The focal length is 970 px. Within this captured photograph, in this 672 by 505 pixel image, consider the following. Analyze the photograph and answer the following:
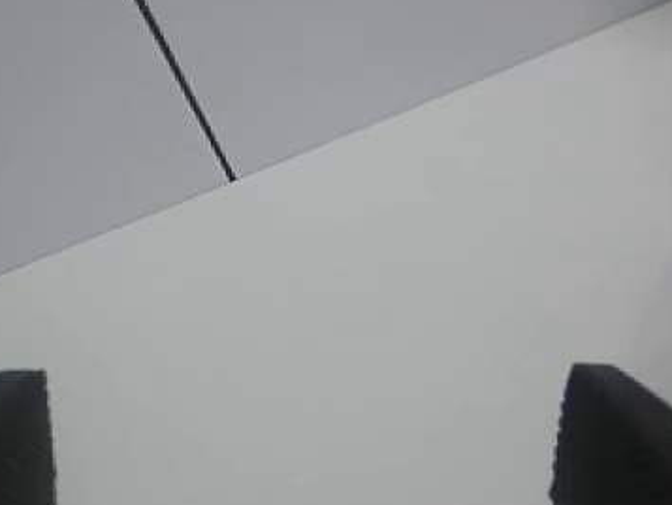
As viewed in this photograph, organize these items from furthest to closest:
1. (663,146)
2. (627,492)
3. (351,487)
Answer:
1. (663,146)
2. (351,487)
3. (627,492)

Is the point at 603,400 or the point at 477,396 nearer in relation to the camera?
the point at 603,400

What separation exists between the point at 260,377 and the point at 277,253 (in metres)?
0.07

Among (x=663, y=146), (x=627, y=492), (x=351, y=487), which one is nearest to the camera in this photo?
(x=627, y=492)

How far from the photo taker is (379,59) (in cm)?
49.5

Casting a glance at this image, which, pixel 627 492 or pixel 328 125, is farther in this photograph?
pixel 328 125

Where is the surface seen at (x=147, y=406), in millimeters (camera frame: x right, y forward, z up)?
(-86, 446, -70)

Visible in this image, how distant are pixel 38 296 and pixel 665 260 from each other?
307 mm

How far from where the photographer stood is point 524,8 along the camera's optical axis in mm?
505

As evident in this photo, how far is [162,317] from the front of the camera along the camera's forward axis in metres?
0.47

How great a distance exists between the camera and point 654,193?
0.47 meters

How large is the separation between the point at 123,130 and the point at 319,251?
113mm

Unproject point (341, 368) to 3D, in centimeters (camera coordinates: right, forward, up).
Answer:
(0.3, 43.9, -5.2)

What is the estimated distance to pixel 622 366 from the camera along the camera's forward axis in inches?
16.32

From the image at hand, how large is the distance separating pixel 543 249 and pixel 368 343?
0.308 feet

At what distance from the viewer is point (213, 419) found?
0.43m

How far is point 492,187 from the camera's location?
48.7cm

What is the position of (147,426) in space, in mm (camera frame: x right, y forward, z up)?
(-85, 439, -78)

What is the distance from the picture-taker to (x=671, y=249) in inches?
17.51

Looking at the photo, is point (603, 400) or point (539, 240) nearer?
point (603, 400)

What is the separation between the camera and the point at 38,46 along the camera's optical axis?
0.42 m

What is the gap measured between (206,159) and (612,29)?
0.24 metres
